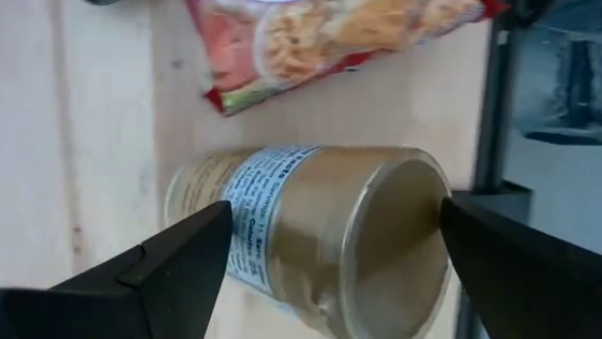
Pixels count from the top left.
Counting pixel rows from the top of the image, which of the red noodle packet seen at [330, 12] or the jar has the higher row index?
the jar
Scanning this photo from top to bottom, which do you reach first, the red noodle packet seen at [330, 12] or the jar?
the red noodle packet
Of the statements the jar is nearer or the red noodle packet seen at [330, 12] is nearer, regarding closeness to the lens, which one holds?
the jar is nearer
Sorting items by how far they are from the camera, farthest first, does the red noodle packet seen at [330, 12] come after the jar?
no
